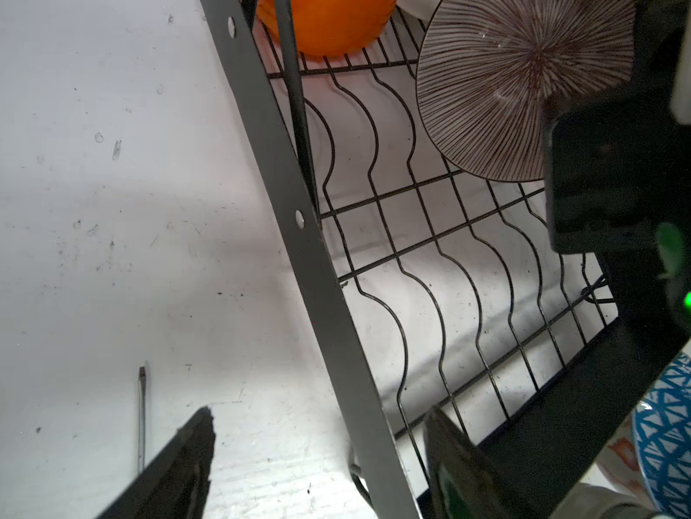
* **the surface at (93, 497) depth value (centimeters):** 12.6
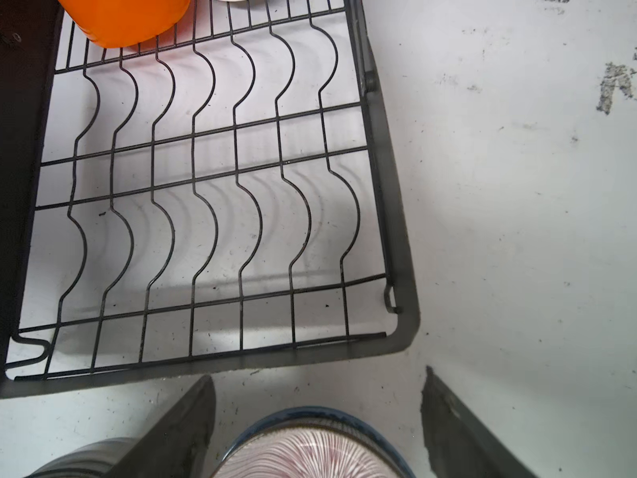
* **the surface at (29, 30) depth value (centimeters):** 22.9
